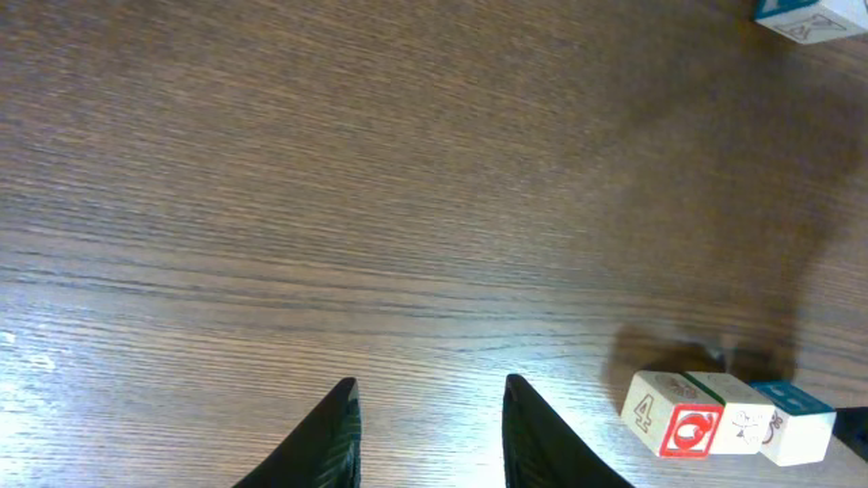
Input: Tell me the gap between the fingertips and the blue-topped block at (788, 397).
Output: 24.6 cm.
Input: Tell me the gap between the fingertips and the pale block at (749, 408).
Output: 20.2 cm.
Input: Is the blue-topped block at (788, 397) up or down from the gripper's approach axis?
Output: Down.
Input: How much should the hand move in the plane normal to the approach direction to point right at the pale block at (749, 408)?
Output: 15.6 cm to the right, 9.5 cm down.
